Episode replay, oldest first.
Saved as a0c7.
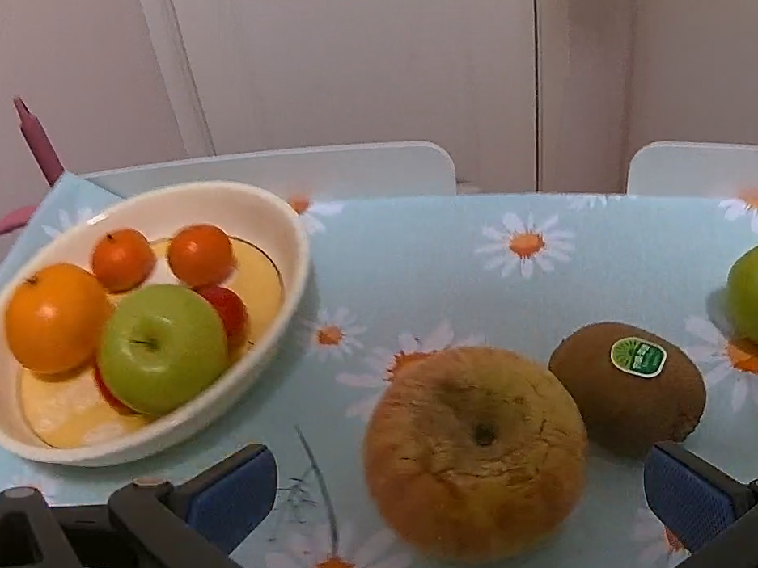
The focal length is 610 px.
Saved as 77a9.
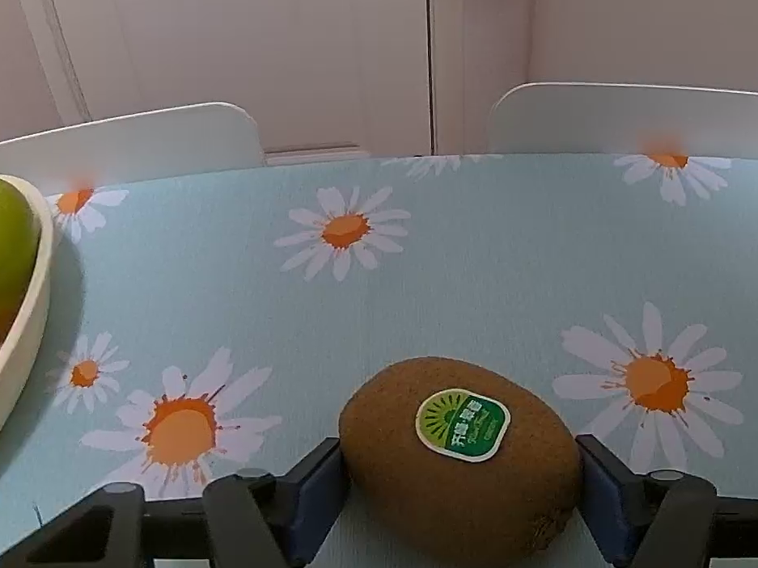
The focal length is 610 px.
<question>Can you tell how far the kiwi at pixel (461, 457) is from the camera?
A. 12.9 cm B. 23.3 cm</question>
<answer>A</answer>
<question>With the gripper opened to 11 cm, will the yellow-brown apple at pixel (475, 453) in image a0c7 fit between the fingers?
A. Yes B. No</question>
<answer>A</answer>
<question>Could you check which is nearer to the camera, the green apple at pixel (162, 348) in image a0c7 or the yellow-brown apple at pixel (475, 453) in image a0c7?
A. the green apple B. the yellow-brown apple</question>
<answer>B</answer>
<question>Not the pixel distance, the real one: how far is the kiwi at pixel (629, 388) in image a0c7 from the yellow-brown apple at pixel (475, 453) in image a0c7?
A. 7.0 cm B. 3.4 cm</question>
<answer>A</answer>
